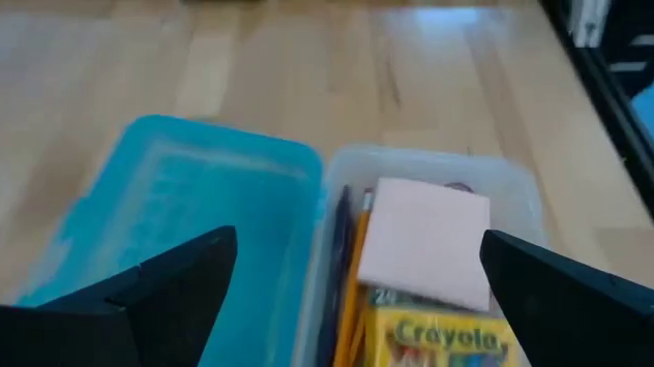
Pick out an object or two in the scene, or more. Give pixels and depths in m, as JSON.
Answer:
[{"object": "pink notepad", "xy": [424, 241], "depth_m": 0.198}, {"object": "yellow crayon box", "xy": [440, 334], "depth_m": 0.152}]

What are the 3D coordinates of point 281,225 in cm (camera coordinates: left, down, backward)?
(3.0, 2.9, -22.6)

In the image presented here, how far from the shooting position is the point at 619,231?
8.85 inches

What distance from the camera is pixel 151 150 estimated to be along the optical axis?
0.837 ft

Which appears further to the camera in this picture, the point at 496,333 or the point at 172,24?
the point at 172,24

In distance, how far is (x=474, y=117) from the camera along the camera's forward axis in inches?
11.03

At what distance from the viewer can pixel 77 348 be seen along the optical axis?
48 mm

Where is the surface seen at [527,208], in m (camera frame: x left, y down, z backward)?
(-0.142, 0.018, -0.235)

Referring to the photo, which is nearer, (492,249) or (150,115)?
(492,249)

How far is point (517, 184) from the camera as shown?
24.5 centimetres

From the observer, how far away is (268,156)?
0.249 m

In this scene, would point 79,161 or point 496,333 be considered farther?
point 79,161

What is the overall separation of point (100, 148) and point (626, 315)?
0.325 meters

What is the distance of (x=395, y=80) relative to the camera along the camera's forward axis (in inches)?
12.00

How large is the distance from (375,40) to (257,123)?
149 millimetres

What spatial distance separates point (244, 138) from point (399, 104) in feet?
0.441

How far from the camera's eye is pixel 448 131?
272 millimetres

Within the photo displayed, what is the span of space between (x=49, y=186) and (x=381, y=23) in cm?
33.1
